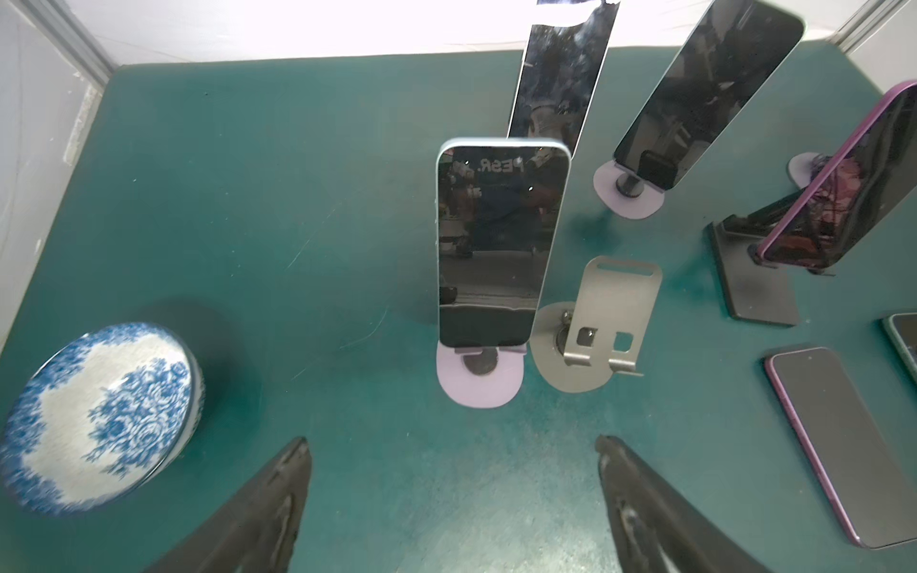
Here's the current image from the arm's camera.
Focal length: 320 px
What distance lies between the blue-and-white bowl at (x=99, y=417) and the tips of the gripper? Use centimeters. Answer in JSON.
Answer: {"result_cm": 33.0}
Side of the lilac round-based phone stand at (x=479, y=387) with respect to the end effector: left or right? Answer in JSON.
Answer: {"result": "right"}
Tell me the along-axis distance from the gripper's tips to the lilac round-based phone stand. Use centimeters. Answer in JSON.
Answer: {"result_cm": 15.9}
